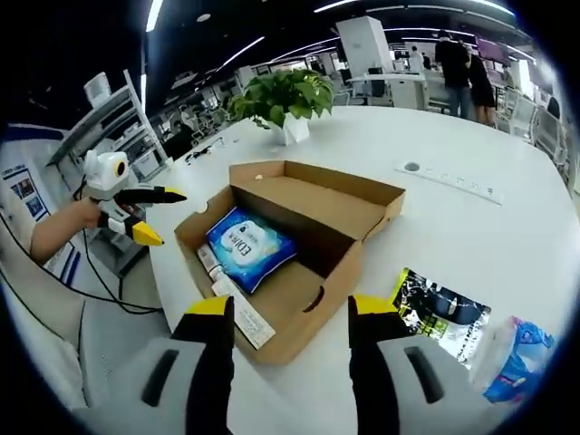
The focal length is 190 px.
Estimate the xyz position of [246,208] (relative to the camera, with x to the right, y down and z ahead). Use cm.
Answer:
(-8.7, -1.1, 37.9)

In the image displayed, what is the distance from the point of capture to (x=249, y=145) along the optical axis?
87.5 cm

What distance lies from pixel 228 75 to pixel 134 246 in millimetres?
5937

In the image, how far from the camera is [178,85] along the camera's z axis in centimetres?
430.8

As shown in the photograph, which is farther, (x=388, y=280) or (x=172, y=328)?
(x=172, y=328)

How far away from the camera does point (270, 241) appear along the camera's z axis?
30.0cm

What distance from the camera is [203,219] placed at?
353 millimetres

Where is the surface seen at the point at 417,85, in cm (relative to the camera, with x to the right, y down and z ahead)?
(187.5, -189.8, 185.9)

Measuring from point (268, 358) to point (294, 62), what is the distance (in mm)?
6932

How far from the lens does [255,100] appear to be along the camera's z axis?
21.01 inches

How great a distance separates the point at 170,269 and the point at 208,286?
21.9cm

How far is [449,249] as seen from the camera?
21.0cm

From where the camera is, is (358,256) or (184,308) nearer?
(358,256)

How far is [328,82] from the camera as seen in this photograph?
591mm

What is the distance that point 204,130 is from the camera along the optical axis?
204.23 inches

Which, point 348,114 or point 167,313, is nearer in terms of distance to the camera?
point 167,313

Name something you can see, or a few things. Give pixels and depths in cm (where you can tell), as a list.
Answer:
- slim white box (237, 308)
- blue plastic pack (516, 358)
- soft blue packet (247, 246): 30.8 cm
- potted plant (285, 100): 54.1 cm
- open brown shoe box (335, 263)
- yellow-black packet (439, 311): 15.8 cm

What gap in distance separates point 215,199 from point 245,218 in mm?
73
